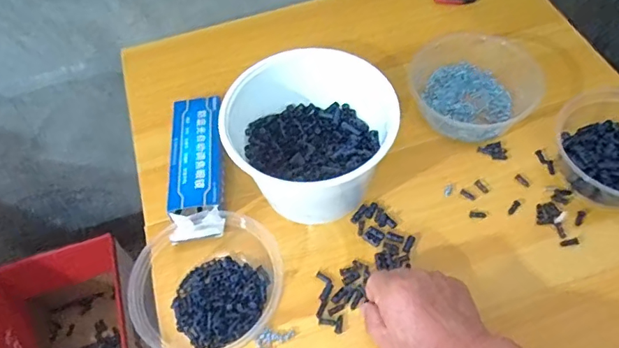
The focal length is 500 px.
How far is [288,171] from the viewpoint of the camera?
1.674 ft

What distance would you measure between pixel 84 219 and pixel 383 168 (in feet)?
2.22

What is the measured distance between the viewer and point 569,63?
63.8 cm

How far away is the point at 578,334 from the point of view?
0.47 m

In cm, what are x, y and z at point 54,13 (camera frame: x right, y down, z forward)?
(-32.3, -20.3, 63.4)

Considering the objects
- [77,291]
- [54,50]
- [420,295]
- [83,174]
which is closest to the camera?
[420,295]

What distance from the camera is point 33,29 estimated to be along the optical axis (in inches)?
25.30

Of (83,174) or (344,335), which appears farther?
(83,174)

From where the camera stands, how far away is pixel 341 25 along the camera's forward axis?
68.7 centimetres

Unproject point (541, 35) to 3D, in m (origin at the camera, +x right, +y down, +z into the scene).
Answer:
(0.301, -0.179, 0.650)

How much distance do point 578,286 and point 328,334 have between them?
0.25 metres

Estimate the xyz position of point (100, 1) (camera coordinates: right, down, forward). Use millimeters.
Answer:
(-268, -222, 641)

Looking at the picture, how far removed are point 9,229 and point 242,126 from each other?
2.201 feet

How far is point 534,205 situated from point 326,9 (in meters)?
0.37

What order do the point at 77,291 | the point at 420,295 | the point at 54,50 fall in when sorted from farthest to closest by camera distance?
the point at 77,291
the point at 54,50
the point at 420,295

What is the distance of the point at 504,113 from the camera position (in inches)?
22.73

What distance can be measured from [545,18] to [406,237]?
14.57 inches

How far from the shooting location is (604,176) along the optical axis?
0.49 meters

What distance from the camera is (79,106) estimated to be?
0.77 meters

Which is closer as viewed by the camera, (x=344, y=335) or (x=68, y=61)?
(x=344, y=335)

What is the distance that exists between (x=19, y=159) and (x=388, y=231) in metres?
0.63

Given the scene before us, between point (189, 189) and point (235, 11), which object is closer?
point (189, 189)

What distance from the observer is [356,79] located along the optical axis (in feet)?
1.68
